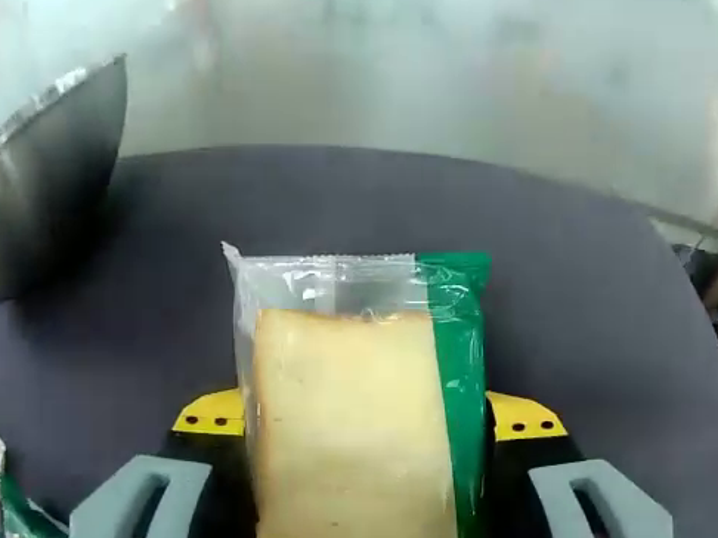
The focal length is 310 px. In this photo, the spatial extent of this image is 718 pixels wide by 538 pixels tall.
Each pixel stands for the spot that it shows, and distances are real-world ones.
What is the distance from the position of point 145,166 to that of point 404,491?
1.112ft

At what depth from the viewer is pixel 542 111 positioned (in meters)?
0.24

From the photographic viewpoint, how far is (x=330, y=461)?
0.250 feet

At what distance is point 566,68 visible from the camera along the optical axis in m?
0.20

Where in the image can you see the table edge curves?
[705, 327]

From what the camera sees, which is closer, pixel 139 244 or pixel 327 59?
pixel 139 244

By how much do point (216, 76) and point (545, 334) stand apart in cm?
35.6

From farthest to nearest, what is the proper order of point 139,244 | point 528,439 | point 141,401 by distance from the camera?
point 139,244 > point 141,401 > point 528,439

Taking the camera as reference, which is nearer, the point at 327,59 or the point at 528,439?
the point at 528,439

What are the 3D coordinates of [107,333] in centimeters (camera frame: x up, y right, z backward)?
(-4.2, -15.0, -13.9)

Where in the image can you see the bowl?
(25, 194)

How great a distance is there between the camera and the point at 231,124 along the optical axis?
29.3 cm

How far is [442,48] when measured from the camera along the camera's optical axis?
0.712 feet

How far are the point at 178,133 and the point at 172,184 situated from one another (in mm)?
125

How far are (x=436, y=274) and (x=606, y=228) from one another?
0.698ft

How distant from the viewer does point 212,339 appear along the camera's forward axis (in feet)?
0.47

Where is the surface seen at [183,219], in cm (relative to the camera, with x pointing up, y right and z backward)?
(3.4, -13.0, -20.3)

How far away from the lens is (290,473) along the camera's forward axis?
0.07 meters

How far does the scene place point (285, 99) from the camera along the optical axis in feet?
0.89
